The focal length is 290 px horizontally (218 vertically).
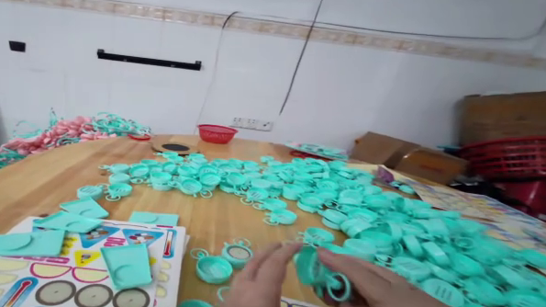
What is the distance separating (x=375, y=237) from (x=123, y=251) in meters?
0.429

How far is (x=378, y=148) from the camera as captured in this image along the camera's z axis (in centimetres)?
180.1

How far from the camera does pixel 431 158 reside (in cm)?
166.7

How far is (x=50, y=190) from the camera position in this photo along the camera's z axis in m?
0.465

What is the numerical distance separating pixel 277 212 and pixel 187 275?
0.913 feet

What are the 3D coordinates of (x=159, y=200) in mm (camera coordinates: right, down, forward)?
(-225, 127, 542)

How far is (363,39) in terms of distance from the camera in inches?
67.41

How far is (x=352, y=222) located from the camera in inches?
23.46

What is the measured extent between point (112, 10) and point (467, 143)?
2279 mm

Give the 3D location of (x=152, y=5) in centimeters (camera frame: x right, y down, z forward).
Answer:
(-57.9, -95.3, 134.2)

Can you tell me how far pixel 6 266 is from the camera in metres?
0.242

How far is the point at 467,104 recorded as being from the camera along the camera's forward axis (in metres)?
2.056

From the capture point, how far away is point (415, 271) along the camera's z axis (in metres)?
0.484

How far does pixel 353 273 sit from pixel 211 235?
266 millimetres

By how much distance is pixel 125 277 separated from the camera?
0.909ft

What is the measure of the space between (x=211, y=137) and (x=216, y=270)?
83.8 centimetres

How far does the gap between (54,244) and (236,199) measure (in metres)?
0.388

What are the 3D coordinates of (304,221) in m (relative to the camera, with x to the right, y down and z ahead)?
(0.057, 0.180, 0.608)
